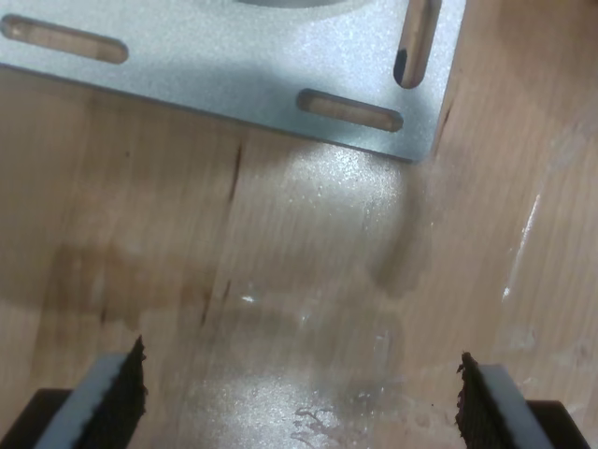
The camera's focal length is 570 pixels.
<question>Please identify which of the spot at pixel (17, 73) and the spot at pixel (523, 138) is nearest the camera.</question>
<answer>The spot at pixel (17, 73).</answer>
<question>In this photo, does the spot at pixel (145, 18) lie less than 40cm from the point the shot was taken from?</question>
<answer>Yes.</answer>
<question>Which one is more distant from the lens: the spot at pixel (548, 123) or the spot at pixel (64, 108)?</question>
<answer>The spot at pixel (548, 123).</answer>
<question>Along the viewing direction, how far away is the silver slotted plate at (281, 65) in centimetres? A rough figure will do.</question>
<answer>About 16cm.</answer>
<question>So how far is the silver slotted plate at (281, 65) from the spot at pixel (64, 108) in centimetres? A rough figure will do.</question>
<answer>About 6cm.</answer>
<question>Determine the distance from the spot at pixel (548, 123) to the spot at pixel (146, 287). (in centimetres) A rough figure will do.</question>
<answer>About 13cm.</answer>
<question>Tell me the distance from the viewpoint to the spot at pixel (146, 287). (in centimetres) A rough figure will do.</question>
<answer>About 16cm.</answer>
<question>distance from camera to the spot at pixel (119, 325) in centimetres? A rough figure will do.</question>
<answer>About 16cm.</answer>
